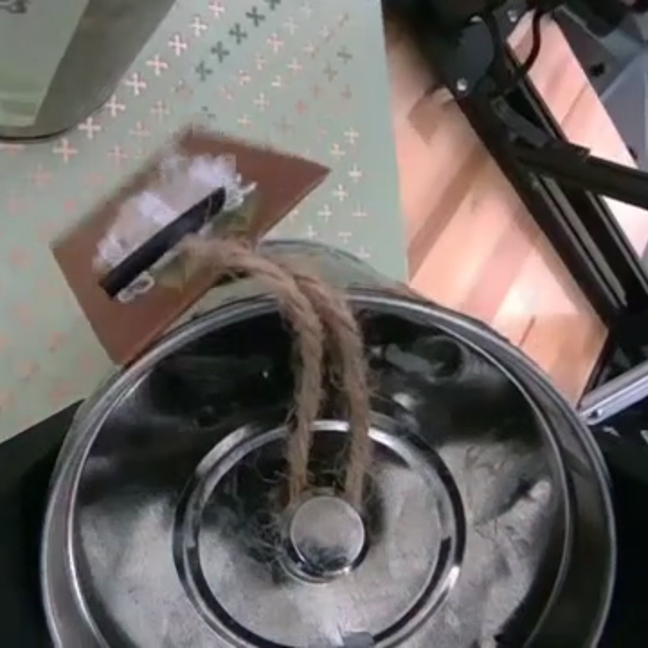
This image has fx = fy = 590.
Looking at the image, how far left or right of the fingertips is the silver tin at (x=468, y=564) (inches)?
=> 0.9 to the right
